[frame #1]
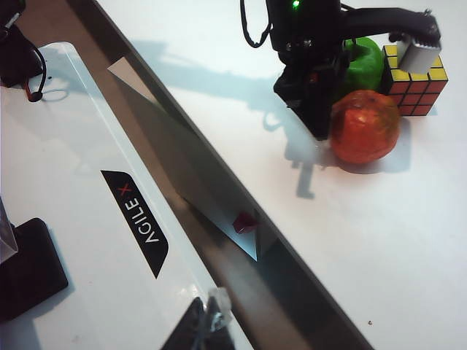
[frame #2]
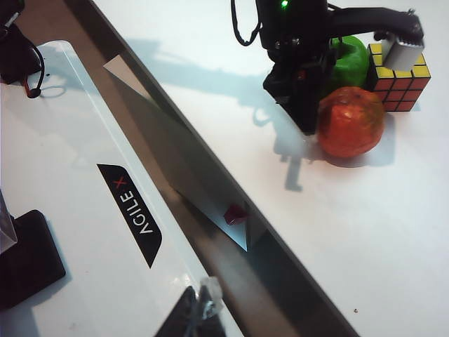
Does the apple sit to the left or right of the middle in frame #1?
Right
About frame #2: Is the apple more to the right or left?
Right
